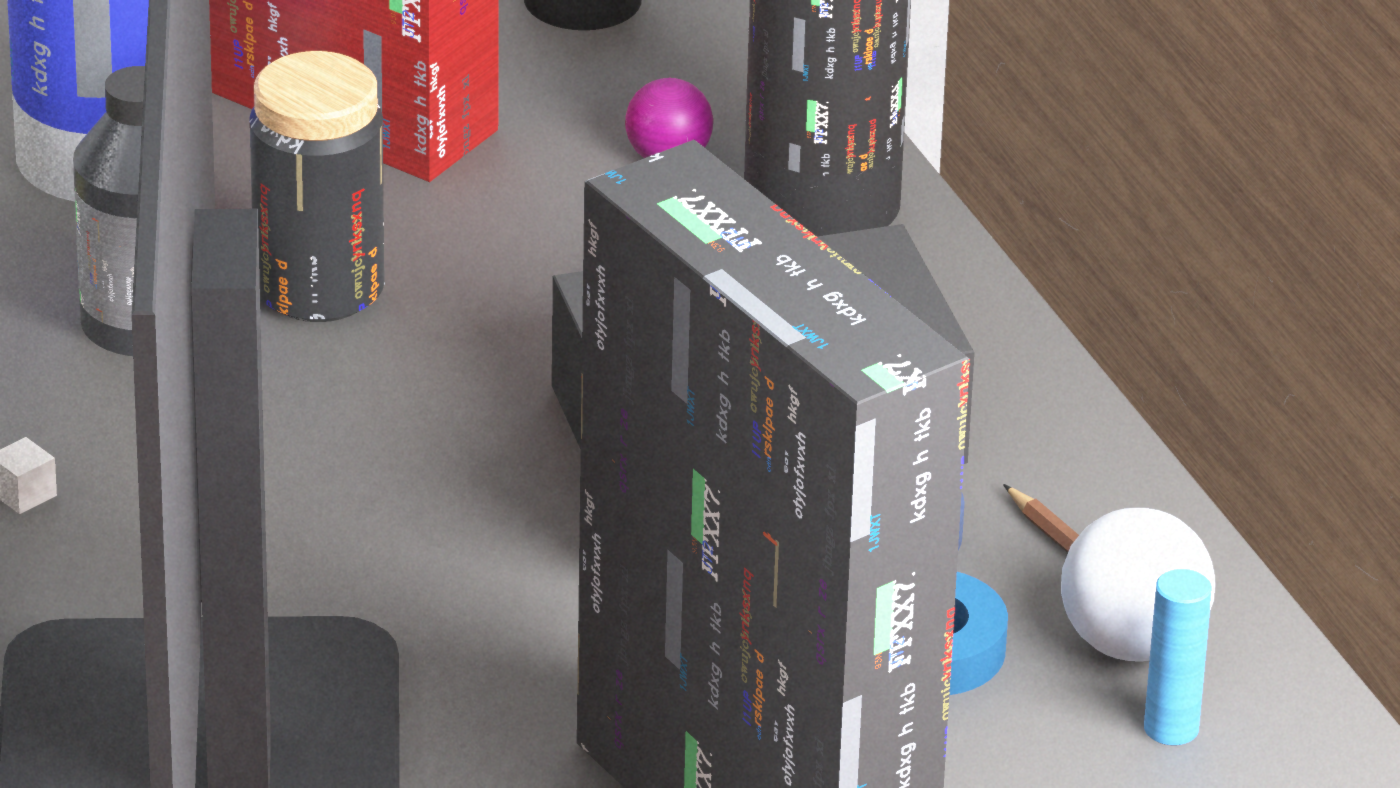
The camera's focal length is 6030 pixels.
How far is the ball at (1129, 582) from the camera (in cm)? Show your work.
Physical span ≈ 6.6 cm
Edge pixels: (1075, 628), (1192, 531)
Span in the image = sqrt((1192 - 1075)^2 + (628 - 531)^2) = 152 px
Depth = focal length * physical span / span in the image = 6030 * 6.6 / 152 = 261.8 cm
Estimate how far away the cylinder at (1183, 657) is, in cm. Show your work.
Physical span ≈ 2.3 cm
Edge pixels: (1150, 654), (1204, 659)
Span in the image = sqrt((1204 - 1150)^2 + (659 - 654)^2) = 54 px
Depth = focal length * physical span / span in the image = 6030 * 2.3 / 54 = 256.8 cm
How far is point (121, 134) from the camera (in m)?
2.742
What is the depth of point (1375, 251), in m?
2.999
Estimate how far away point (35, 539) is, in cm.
268.2
